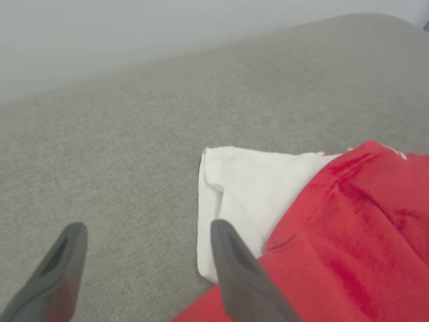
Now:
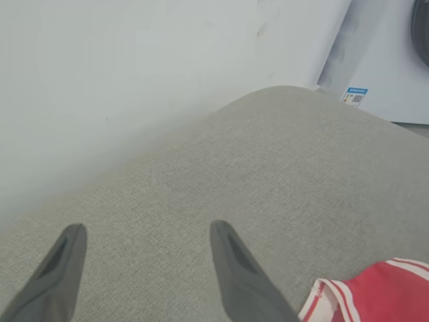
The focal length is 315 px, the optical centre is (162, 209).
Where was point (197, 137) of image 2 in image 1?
[282, 36]
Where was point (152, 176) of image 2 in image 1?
[233, 57]
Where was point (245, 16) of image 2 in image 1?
out of view
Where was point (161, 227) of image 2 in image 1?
[236, 93]
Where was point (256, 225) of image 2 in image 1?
[325, 109]
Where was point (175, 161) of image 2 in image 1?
[258, 51]
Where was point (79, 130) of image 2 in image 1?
[169, 17]
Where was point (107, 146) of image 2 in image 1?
[189, 43]
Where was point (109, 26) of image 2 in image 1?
out of view
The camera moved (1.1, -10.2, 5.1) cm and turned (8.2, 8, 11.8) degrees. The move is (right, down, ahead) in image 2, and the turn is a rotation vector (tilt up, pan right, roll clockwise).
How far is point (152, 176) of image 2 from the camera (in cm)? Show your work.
In image 1: (233, 57)
Lens distortion: small
Corrected for the turn = (233, 57) rotated by (-8.2, -8, -11.8) degrees = (160, 105)
Disparity in y = 105 - 176 = -71 px
Pixels from centre = 105 - 209 = -104 px
Depth = (focal length * move down - pixels from centre * move ahead) / disparity = (315 * (-10.2) - (-104) * 5.1) / (-71) = (-3213 - (-530.4)) / (-71) = -2682.6 / (-71) = 37.8 cm
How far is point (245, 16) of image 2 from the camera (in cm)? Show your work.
In image 1: out of view, so can't triangulate
Depth by eye ~ 63.5 cm
